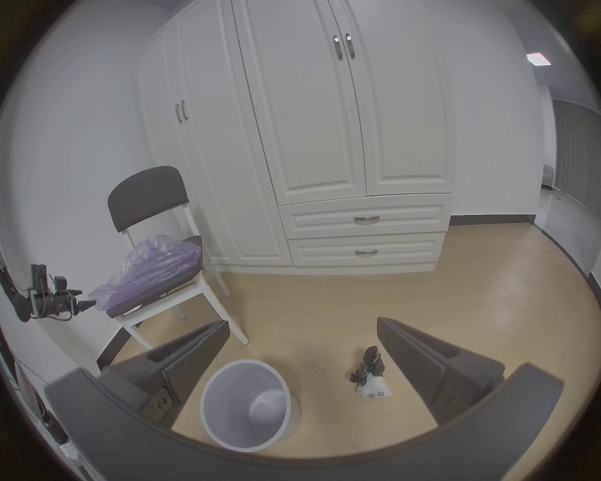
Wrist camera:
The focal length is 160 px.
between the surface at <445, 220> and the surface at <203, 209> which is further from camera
The surface at <203, 209>

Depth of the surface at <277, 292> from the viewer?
891 millimetres

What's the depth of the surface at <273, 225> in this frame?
817 millimetres

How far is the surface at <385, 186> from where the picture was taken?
595 millimetres

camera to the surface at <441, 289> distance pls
636 millimetres

